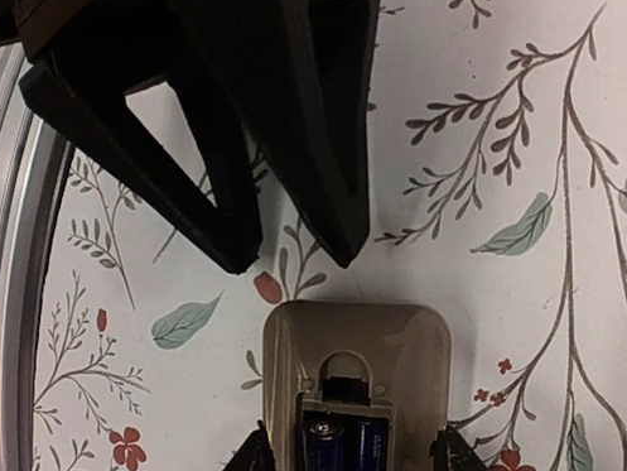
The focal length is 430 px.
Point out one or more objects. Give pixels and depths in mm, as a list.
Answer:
- remote (357, 355): 98 mm

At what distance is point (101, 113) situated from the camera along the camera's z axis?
8.8cm

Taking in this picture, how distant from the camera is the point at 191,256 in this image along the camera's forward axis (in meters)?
0.138

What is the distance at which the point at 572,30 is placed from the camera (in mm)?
110

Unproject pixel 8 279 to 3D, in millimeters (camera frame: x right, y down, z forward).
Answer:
(-142, 21, 166)

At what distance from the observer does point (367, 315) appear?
0.102 m

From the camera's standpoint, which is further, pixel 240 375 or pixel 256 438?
pixel 240 375

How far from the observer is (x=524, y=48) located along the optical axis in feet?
0.376

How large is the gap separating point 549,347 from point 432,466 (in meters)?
0.046

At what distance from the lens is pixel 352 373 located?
0.323 ft

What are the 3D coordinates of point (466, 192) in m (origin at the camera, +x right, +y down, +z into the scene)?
(0.043, -0.012, 0.116)

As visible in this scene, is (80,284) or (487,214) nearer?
(487,214)

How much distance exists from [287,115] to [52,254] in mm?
137

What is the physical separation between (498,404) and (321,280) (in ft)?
0.205

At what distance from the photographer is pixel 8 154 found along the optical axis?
0.175m

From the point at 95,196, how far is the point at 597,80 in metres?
0.182

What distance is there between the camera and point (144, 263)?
143 millimetres

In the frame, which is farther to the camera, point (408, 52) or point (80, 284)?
point (80, 284)
